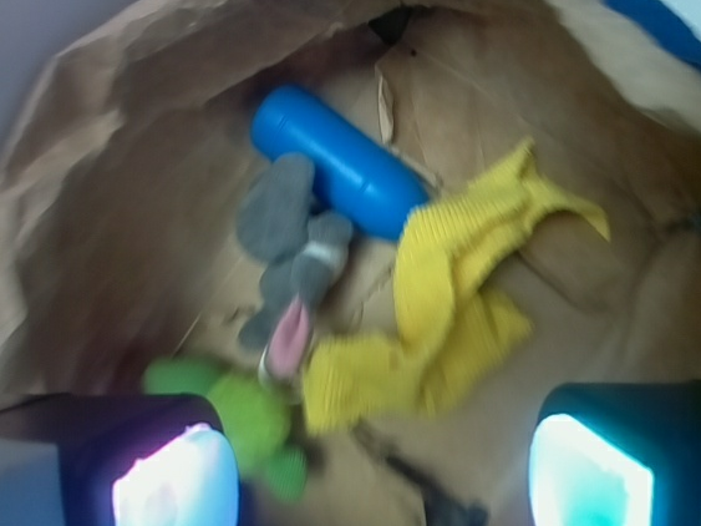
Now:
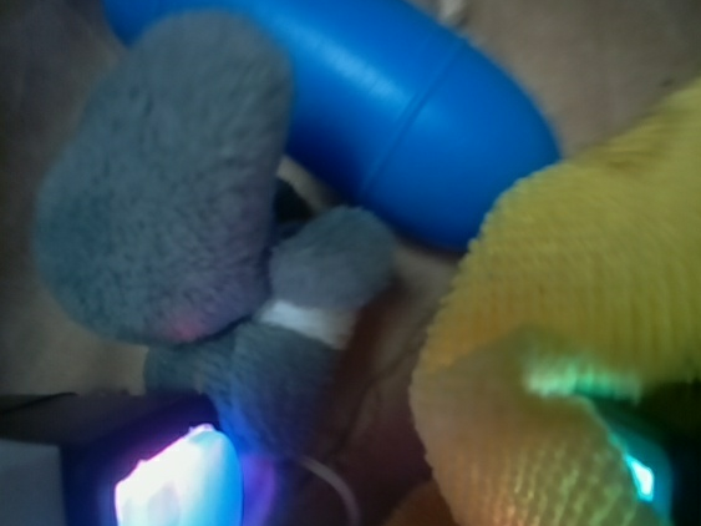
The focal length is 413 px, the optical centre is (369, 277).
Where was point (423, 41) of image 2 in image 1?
[366, 162]
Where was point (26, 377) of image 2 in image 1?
[210, 298]
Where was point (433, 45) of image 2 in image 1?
[370, 163]
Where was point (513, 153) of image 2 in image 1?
[400, 204]
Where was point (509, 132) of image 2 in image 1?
[399, 196]
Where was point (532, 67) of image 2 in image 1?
[431, 152]
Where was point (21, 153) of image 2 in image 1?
[206, 203]
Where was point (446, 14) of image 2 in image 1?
[383, 139]
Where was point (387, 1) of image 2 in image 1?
[353, 146]
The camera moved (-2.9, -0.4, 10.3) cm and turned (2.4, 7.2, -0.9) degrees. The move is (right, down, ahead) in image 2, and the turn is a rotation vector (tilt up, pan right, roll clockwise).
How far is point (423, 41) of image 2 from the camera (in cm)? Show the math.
In image 1: (366, 162)
Lens distortion: small
Without the rotation = (366, 162) rotated by (-2.4, -7.2, 0.9) degrees = (316, 179)
Parallax in y = 179 - 41 = 138 px
Pixels from centre = 179 - 277 = -98 px
Depth = (focal length * move down - pixels from centre * move ahead) / parallax = (413 * (-0.4) - (-98) * 10.3) / 138 = (-165.2 - (-1009.4)) / 138 = 844.2 / 138 = 6.1 cm
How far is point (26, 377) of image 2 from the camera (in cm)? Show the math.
In image 1: (210, 298)
Lens distortion: too large to triangulate
Depth by eye: about 7.8 cm
